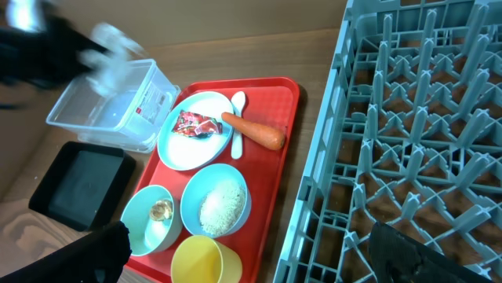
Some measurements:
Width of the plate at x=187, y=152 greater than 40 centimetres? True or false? False.
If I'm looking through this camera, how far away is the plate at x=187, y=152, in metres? 0.524 metres.
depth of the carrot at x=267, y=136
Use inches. 16.7 inches.
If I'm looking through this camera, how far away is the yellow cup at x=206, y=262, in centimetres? 35.7 centimetres.
